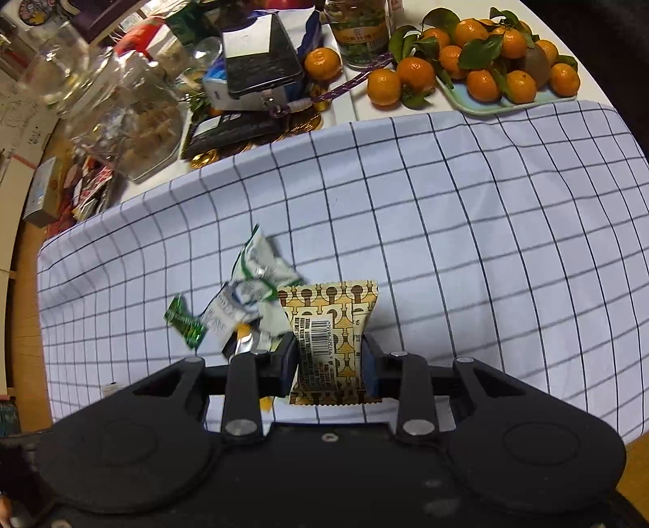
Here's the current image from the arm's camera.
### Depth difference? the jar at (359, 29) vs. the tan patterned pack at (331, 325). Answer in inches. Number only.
4.8

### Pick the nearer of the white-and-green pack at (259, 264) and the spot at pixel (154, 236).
white-and-green pack at (259, 264)

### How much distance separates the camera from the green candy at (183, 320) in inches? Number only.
11.1

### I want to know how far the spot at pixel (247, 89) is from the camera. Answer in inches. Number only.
10.0

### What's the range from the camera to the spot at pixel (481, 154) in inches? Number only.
10.3

